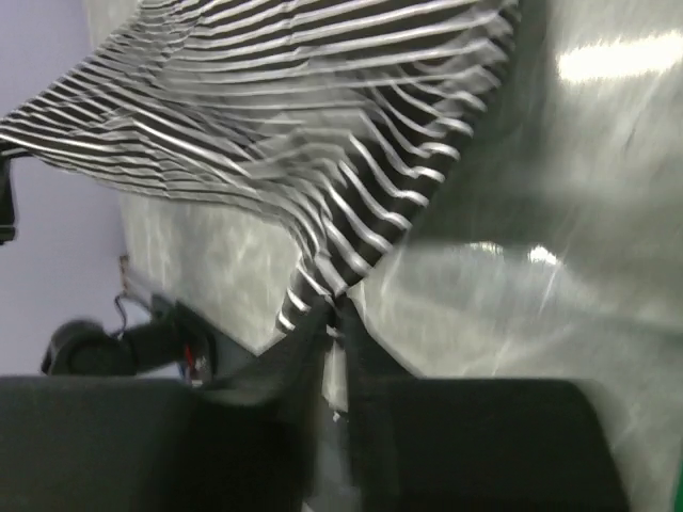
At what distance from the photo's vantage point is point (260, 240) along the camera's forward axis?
350 millimetres

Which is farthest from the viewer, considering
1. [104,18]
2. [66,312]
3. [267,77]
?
[66,312]

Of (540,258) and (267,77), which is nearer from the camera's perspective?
(540,258)

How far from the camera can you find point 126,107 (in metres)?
0.313

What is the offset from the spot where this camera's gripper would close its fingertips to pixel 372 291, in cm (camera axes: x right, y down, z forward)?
(1.9, 0.4, 10.6)

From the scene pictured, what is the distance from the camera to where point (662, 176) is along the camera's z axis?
0.444ft

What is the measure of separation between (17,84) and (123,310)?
1.295 ft

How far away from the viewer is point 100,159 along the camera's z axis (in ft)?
1.020

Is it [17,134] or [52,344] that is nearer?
[17,134]

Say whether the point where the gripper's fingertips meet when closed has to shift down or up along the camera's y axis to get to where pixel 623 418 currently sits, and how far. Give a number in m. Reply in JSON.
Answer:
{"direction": "down", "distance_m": 0.045}

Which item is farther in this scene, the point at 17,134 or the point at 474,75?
the point at 17,134

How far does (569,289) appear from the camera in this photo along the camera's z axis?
16.5 centimetres

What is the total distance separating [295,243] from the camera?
312mm

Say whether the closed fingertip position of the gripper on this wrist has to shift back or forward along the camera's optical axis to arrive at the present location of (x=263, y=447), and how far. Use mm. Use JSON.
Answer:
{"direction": "back", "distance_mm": 99}

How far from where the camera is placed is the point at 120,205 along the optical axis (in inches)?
28.18

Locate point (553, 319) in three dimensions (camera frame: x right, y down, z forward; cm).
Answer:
(8.4, 2.7, 17.3)

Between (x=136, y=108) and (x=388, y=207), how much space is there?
24.0 cm

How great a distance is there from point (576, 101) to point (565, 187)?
31 mm

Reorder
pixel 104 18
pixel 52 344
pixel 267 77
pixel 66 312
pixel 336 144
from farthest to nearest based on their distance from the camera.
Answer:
pixel 66 312 > pixel 104 18 > pixel 52 344 > pixel 267 77 > pixel 336 144

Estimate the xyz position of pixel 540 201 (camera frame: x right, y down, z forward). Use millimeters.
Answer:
(76, -21, 167)

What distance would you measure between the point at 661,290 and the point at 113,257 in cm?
79.9

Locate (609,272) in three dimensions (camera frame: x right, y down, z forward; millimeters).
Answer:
(95, 7, 153)

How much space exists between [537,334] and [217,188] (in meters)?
0.206

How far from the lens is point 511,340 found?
189mm

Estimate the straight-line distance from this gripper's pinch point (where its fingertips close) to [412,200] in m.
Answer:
0.053

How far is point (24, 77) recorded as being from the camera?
24.19 inches

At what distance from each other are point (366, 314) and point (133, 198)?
0.515 m
